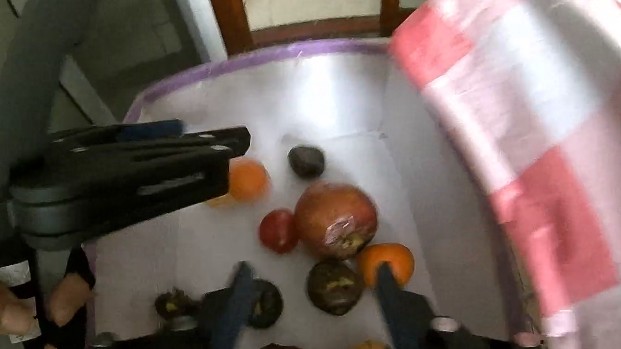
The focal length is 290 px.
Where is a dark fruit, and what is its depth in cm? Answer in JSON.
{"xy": [334, 286], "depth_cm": 20.7}
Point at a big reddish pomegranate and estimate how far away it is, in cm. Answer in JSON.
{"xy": [336, 221], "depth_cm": 20.5}
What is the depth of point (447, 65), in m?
0.11
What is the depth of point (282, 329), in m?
0.22
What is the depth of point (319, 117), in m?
0.29
